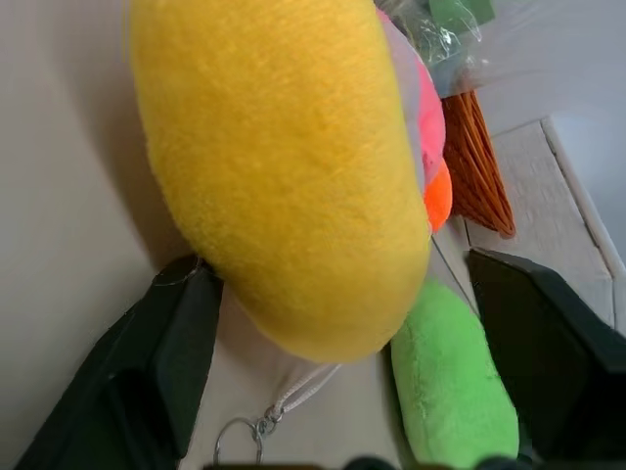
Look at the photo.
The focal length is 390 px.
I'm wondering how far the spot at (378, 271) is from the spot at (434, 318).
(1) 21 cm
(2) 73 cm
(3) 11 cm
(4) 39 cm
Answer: (3)
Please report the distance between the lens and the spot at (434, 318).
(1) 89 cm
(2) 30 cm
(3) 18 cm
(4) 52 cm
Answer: (3)
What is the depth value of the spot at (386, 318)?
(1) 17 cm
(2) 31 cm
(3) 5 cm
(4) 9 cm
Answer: (4)
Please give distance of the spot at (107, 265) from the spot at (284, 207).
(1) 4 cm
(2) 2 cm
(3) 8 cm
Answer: (1)
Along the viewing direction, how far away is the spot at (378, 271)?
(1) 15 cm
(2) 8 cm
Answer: (2)
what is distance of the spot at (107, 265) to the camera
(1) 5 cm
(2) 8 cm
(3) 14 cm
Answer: (2)
